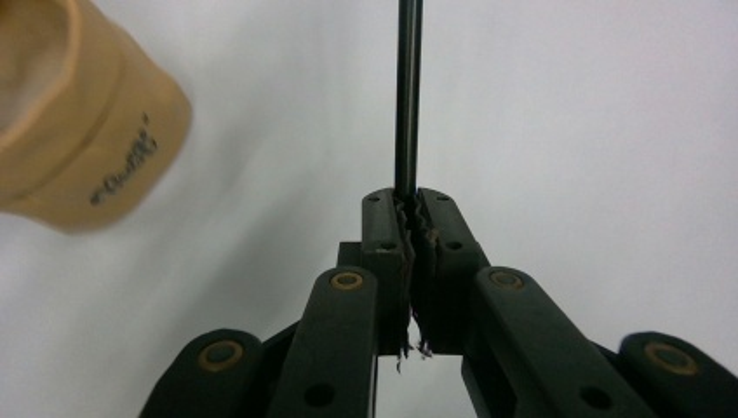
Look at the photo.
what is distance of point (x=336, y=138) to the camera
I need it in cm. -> roughly 17.8 centimeters
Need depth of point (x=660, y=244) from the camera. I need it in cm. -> roughly 18.2 centimeters
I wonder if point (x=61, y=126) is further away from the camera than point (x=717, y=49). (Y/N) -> N
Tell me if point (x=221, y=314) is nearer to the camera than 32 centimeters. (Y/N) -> Y
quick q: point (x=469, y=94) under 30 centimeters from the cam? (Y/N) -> Y
